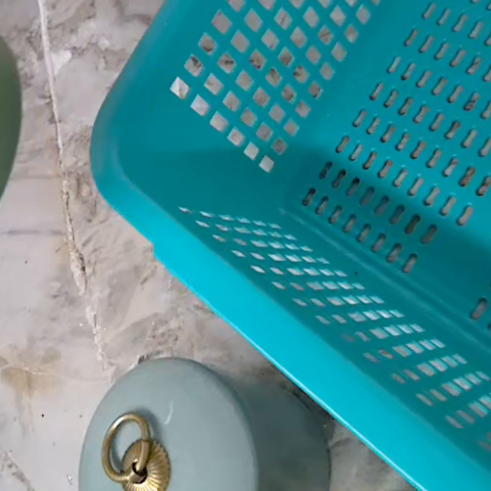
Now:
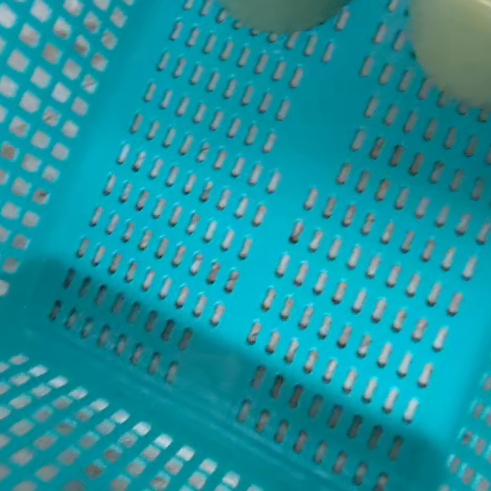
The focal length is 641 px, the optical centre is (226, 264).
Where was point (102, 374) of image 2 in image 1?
[343, 253]
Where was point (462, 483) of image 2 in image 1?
out of view
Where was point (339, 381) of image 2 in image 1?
out of view
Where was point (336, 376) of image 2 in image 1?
out of view
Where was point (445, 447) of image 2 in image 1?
out of view
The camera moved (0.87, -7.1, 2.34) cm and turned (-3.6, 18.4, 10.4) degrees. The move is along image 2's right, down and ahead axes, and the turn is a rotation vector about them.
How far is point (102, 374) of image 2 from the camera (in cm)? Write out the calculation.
Same point in image 1: (343, 253)
Lens distortion: small, but non-square pixels can throw off triangulation
Depth ≈ 28.8 cm
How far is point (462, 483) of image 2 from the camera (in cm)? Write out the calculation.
Same point in image 1: out of view, so can't triangulate
Depth ≈ 22.9 cm
